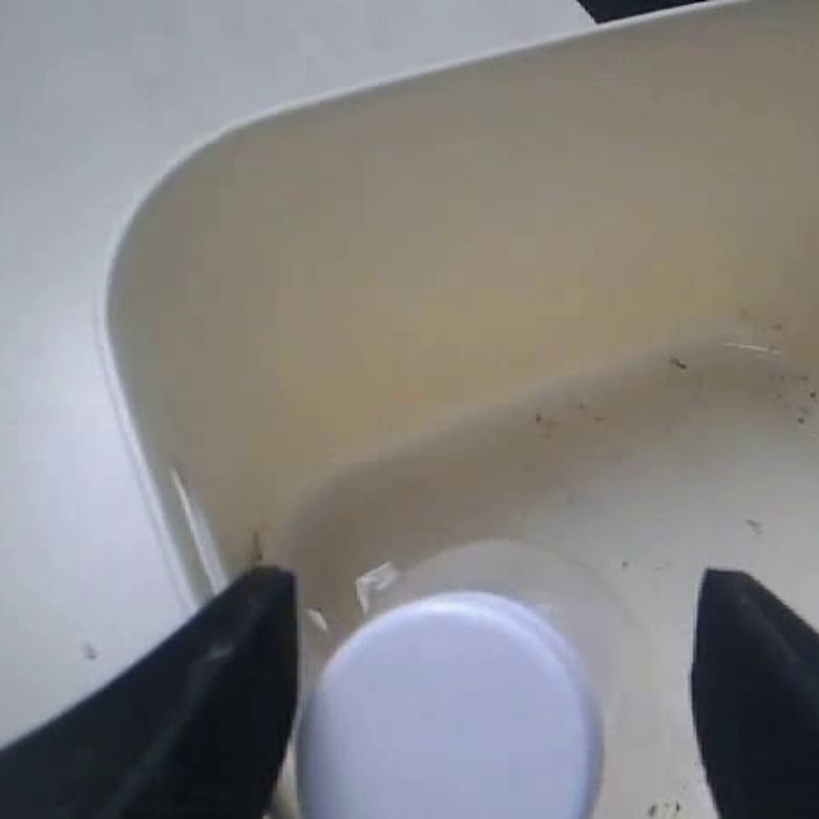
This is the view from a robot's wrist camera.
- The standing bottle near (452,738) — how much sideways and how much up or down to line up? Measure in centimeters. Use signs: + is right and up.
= [-0.6, -0.1]
